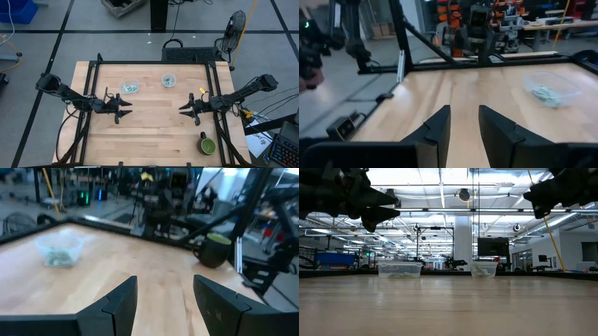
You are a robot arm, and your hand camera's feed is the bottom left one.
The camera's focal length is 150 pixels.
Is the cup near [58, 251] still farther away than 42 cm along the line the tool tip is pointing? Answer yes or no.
no
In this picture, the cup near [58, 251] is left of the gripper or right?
left
